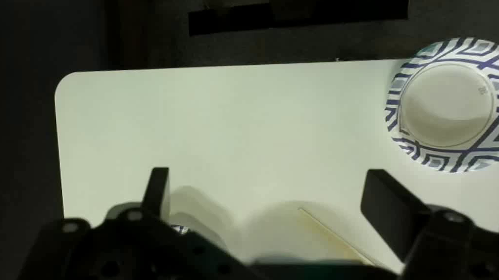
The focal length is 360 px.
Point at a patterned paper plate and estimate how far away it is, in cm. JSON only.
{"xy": [446, 109], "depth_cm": 43.3}
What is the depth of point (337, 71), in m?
0.460
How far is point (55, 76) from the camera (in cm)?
83.0
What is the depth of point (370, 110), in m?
0.457
